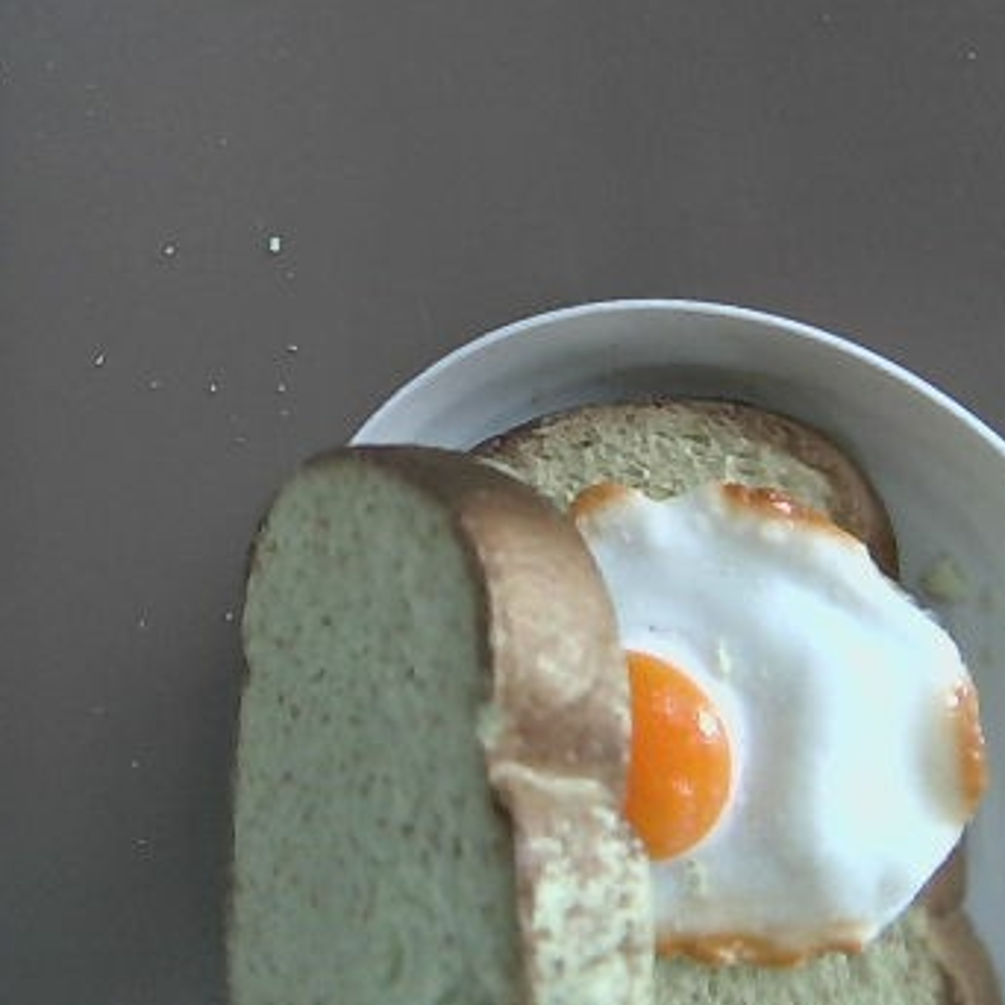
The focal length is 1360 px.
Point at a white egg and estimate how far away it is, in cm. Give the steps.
Position in the image: (844, 697)
Edges: (751, 489), (843, 947)
Apparent size = √((843 - 751)² + (947 - 489)²) = 467 px
Real size ≈ 8.1 cm
Distance from the camera = focal length · real size / apparent size = 1360 · 8.1 / 467 = 23.6 cm
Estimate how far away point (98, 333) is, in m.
0.41
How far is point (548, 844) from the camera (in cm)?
14.0
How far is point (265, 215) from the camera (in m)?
0.37
